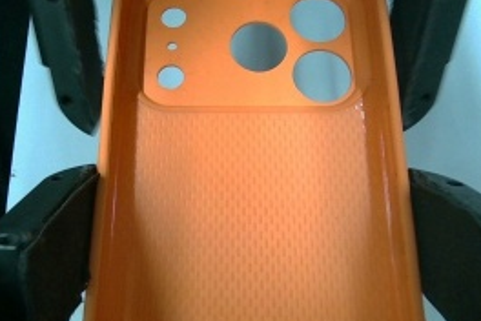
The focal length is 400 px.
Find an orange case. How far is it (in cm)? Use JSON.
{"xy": [255, 274], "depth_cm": 8.6}
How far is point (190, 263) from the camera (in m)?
0.087
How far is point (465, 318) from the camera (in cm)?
6.9
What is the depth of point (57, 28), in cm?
10.5
